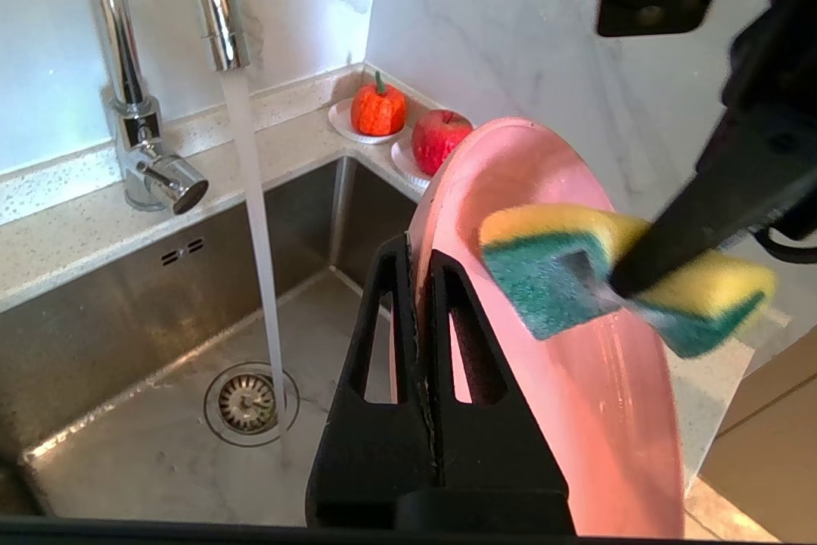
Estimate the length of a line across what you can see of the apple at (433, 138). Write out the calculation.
Physical size ≈ 7.4 cm
Endpoints: (415, 160), (456, 113)
Size in the image = √((456 - 415)² + (160 - 113)²) = 62 px
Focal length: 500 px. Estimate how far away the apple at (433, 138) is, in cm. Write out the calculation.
Distance = focal length × physical size / size in the image = 500 × 7.4 / 62 = 59.7 cm
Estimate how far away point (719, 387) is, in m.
0.463
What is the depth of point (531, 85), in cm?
56.9
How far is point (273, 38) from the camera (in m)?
0.604
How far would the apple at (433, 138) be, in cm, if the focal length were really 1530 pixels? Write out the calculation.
Distance = focal length × physical size / size in the image = 1530 × 7.4 / 62 = 182.6 cm
